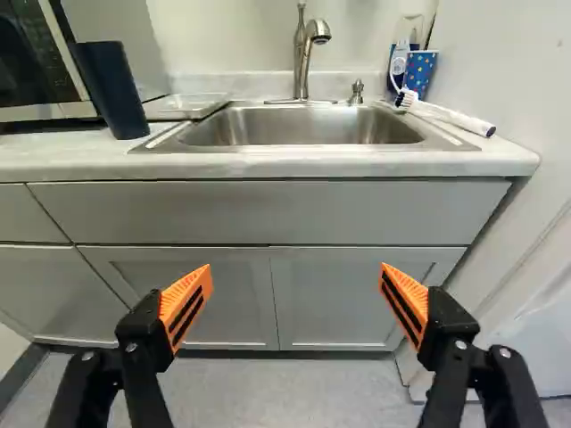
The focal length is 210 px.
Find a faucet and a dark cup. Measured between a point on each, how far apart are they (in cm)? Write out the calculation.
Faucet: pixel (303, 53), depth ≈ 62.8 cm
Dark cup: pixel (112, 88), depth ≈ 39.8 cm
Gap in the image plane ≈ 45.0 cm
Depth gap = 62.8 − 39.8 = 23.0 cm
Distance = √(gap in the image plane² + depth gap²) = √(45.0² + 23.0²) = 50.5 cm
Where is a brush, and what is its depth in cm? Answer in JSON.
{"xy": [459, 119], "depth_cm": 47.0}
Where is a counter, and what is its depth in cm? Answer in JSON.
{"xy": [357, 162], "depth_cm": 35.9}
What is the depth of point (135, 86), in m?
0.426
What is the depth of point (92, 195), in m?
0.405
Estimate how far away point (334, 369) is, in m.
0.807
